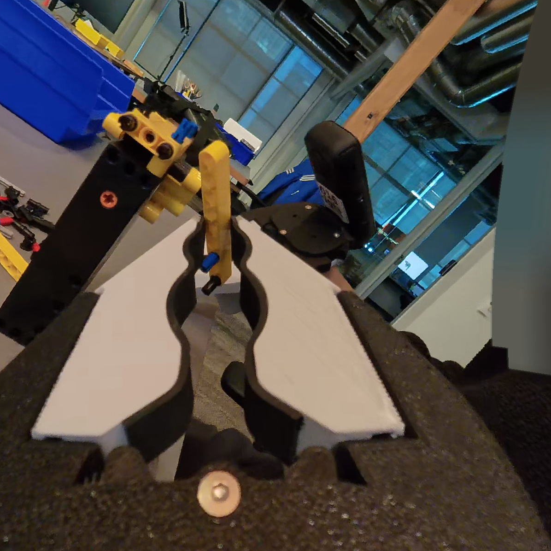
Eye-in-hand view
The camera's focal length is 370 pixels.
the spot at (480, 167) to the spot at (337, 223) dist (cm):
403
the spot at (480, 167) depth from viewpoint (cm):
379
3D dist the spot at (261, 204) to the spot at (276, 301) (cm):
226
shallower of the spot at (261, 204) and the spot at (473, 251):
spot at (261, 204)
